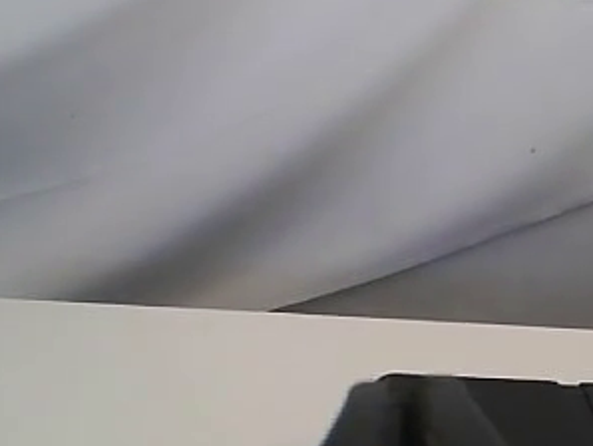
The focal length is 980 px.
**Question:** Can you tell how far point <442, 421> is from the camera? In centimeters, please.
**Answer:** 10.1

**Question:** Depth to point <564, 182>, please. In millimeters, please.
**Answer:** 971

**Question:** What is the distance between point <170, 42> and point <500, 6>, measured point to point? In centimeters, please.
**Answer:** 30.9

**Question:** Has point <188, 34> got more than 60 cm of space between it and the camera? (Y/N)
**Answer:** Y

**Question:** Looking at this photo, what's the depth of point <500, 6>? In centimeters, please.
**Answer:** 90.9

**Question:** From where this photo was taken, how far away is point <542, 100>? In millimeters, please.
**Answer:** 940

